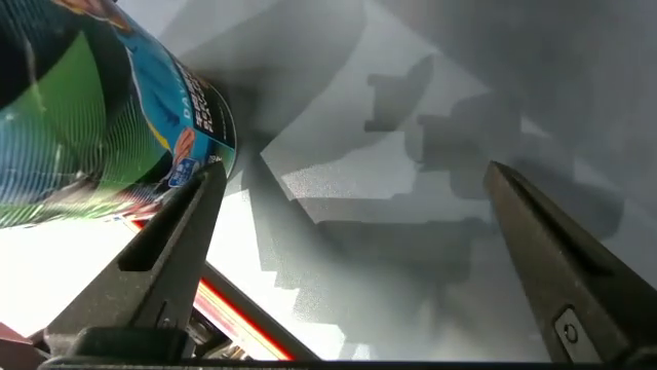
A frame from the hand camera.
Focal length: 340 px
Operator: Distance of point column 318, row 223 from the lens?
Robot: 0.152 m
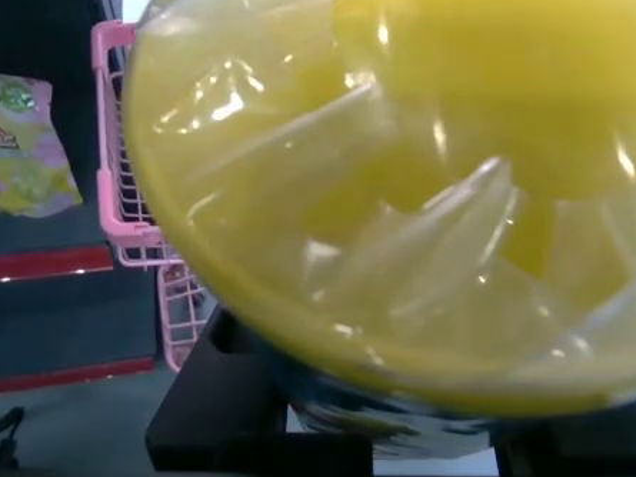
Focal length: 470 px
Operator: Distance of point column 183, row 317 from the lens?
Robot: 1.087 m
